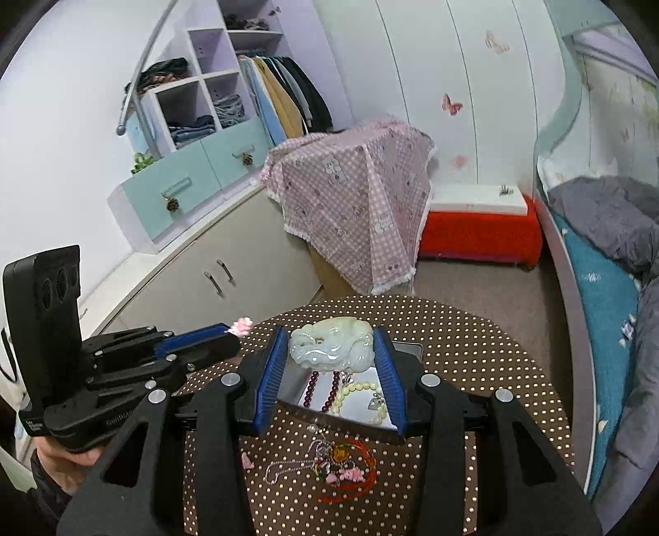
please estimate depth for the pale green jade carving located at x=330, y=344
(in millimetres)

113 millimetres

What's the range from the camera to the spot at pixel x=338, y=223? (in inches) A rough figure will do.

41 inches

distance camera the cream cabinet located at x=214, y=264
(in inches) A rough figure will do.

34 inches

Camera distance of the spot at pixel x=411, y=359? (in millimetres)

89 millimetres

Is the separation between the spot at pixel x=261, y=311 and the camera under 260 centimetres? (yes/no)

yes

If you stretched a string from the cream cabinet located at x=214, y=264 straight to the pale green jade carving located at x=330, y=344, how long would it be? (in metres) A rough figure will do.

0.85 metres

